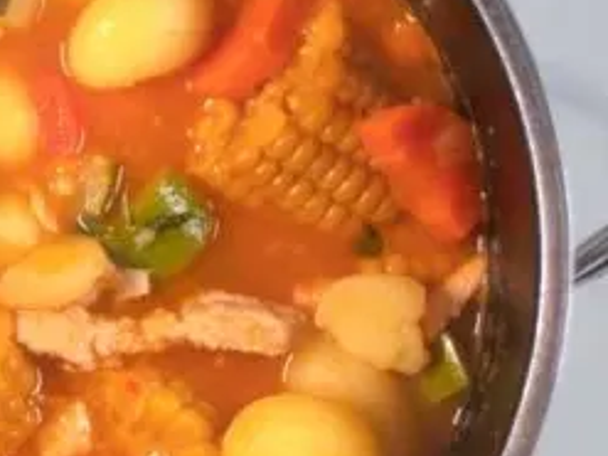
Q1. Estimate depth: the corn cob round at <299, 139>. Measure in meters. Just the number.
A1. 0.701

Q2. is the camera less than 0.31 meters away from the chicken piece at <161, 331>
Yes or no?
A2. no

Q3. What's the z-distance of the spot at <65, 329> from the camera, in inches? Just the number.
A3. 27.5

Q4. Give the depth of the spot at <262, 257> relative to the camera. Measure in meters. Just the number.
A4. 0.710

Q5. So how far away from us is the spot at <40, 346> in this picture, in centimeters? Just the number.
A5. 69.9

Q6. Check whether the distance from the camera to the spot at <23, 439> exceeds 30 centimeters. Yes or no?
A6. yes

